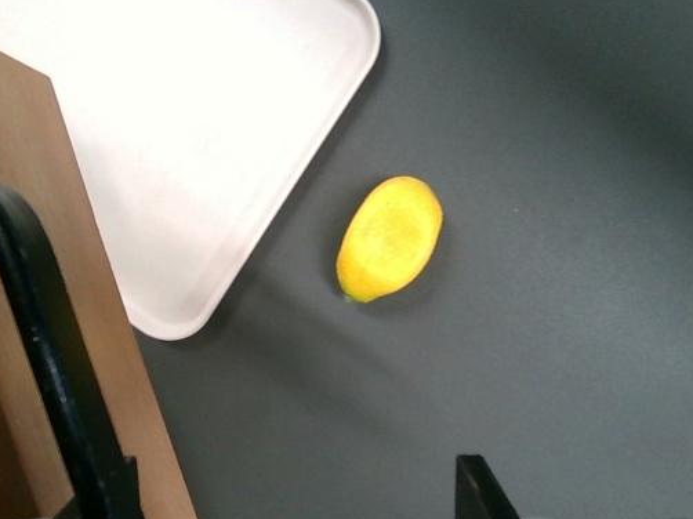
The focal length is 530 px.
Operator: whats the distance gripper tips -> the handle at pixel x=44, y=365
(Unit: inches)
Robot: The fingertips are 3.0 inches from the handle at pixel x=44, y=365.
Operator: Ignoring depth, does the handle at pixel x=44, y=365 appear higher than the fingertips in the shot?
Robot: Yes.
